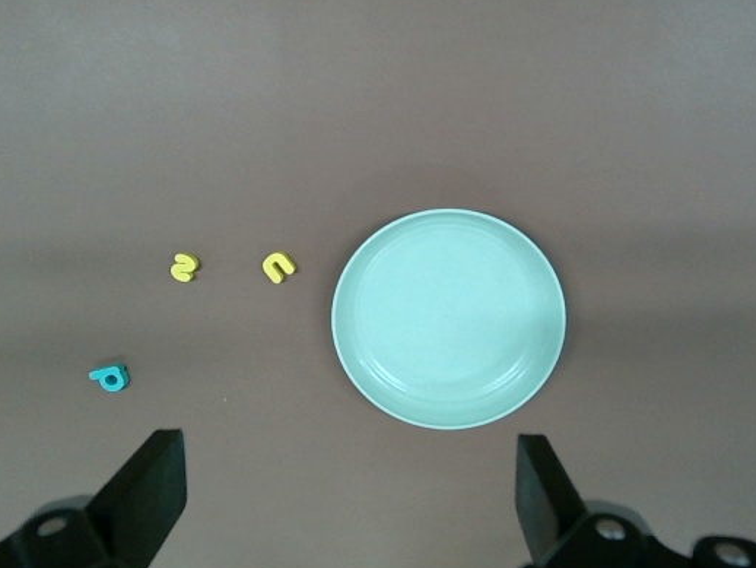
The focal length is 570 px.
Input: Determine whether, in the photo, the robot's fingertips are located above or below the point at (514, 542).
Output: above
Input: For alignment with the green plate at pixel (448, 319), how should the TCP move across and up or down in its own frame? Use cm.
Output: 6.3 cm to the right, then 4.8 cm down
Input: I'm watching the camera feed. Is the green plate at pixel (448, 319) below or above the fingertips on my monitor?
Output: above
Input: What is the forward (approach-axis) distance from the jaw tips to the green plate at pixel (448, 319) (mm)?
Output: approx. 332 mm
